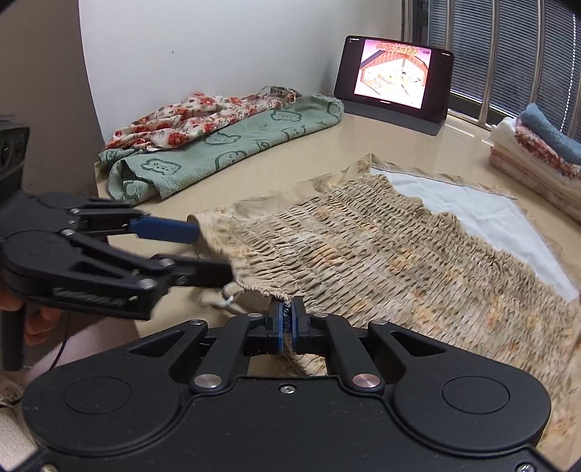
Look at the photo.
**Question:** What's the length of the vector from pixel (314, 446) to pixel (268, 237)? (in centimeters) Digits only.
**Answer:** 18.9

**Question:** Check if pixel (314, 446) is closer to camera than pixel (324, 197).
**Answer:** yes

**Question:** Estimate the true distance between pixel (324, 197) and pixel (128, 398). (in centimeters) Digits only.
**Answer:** 24.6

